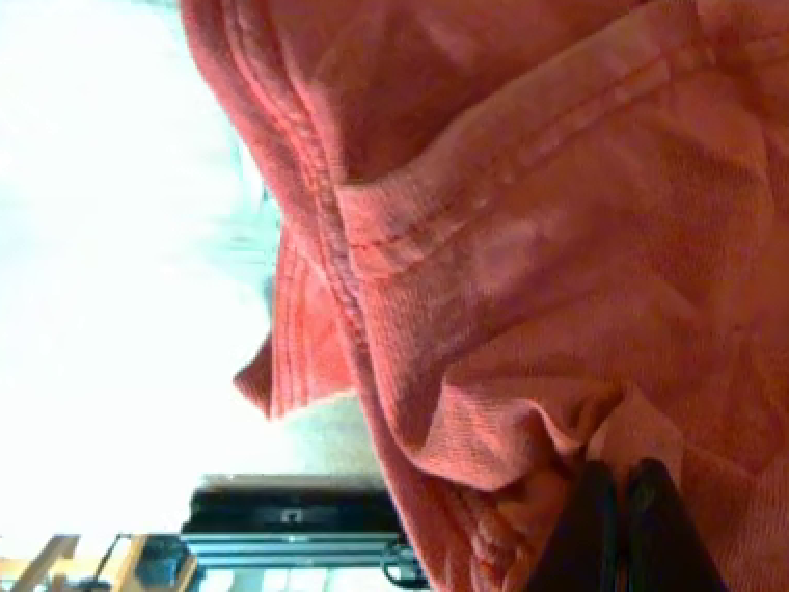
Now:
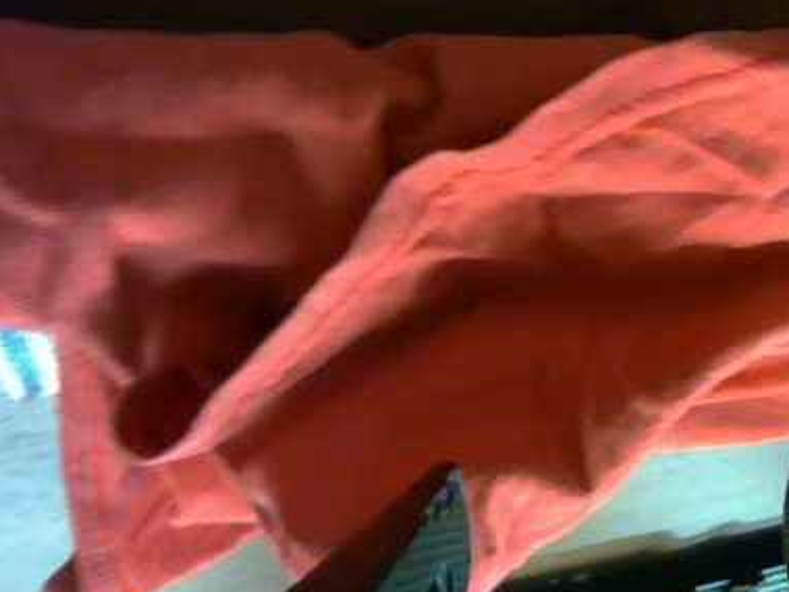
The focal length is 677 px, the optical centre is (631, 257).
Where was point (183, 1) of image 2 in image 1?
out of view
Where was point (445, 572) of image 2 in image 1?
on the gripper
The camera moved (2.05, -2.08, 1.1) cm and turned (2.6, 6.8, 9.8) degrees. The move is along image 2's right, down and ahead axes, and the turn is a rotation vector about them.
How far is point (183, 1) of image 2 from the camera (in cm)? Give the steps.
Same point in image 1: out of view, so can't triangulate
Depth by eye ~ 11.1 cm
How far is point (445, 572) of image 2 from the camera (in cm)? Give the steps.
Same point in image 1: it moves with the camera, so can't triangulate
Depth by eye ~ 8.4 cm
